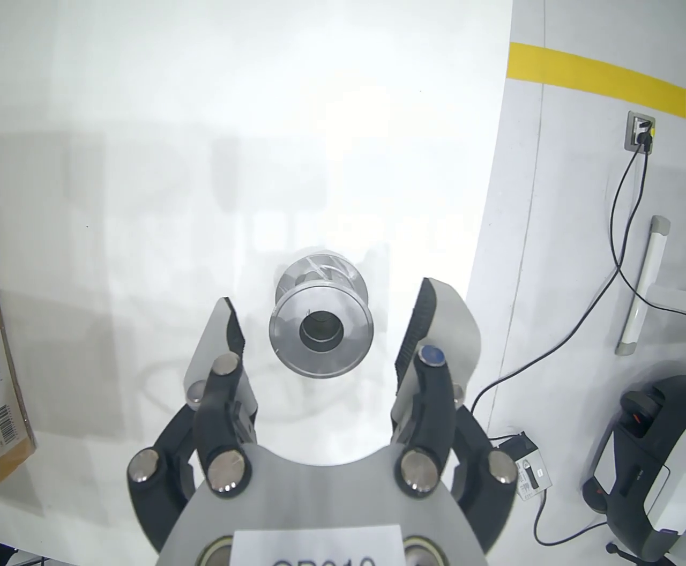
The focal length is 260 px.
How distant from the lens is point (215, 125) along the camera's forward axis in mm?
145

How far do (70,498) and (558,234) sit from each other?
43.36 inches

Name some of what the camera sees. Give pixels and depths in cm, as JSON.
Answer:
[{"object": "table", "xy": [160, 135], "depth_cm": 14.5}]

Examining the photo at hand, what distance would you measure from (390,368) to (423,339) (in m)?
0.114

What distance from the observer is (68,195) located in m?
0.151

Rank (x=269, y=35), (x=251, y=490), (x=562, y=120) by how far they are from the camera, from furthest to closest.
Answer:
(x=562, y=120)
(x=269, y=35)
(x=251, y=490)

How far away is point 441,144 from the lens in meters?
0.153

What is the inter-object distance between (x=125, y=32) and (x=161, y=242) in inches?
4.88

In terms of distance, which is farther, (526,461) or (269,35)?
(526,461)

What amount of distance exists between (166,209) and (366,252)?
125 mm

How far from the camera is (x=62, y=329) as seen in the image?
0.174 metres

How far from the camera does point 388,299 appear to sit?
6.90 inches

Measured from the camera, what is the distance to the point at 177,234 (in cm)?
16.0

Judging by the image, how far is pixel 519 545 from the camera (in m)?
1.051

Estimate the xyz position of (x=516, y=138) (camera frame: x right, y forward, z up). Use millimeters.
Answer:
(501, 675, 400)

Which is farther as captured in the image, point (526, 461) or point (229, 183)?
point (526, 461)

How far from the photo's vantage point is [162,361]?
0.599ft

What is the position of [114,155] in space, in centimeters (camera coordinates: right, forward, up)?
(-13.1, 14.7, 7.7)
